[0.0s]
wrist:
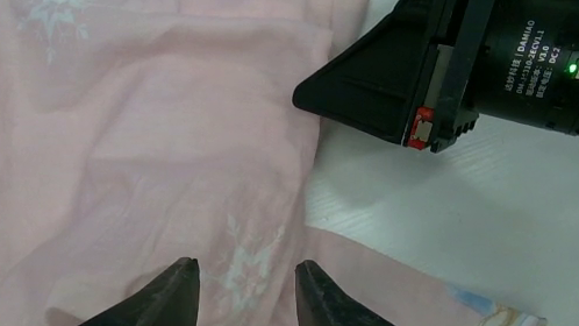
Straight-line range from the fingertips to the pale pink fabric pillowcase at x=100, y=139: 18.1 cm.
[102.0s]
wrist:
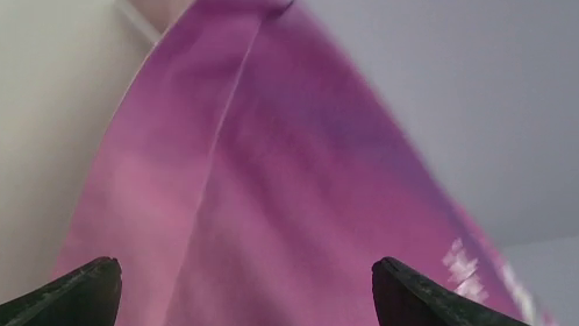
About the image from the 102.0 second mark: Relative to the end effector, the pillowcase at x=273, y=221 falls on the right.
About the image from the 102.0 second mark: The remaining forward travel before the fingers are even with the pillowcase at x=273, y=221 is 4.9 cm.
